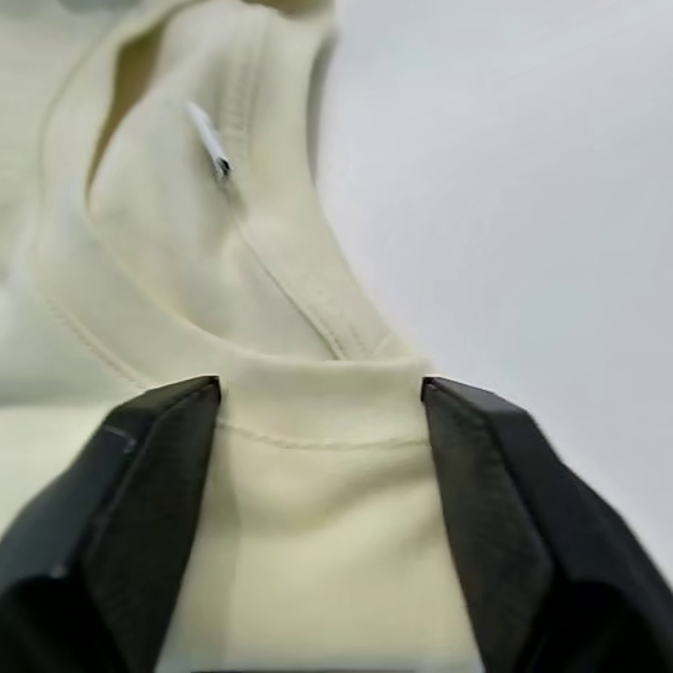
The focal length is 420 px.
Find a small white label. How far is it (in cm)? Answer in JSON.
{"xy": [208, 140], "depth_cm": 11.9}
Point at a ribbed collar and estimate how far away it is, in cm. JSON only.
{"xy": [227, 376], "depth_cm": 10.2}
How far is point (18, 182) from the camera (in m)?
0.126
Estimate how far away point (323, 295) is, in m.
0.107
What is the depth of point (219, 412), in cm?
10.1
